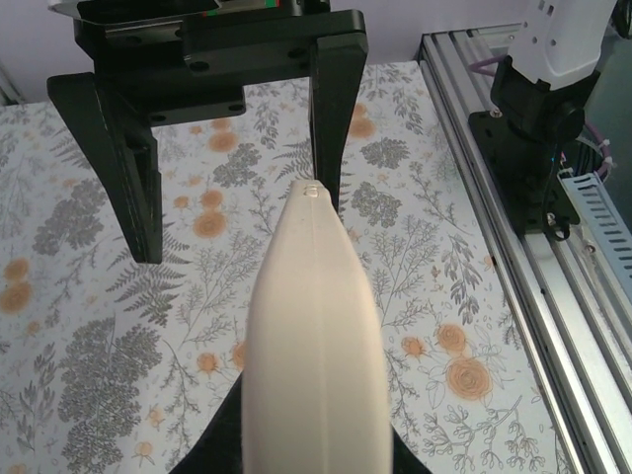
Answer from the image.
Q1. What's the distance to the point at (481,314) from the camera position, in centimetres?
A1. Roughly 44.0 cm from the viewpoint.

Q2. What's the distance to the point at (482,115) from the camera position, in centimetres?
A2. Estimated at 59.4 cm.

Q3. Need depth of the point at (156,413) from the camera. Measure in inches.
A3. I'd say 15.5 in.

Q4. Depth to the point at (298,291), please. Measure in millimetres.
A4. I'd estimate 69 mm.

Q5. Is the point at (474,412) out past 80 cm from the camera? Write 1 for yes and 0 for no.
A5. 0

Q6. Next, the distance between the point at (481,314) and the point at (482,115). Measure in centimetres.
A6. Around 29.5 cm.

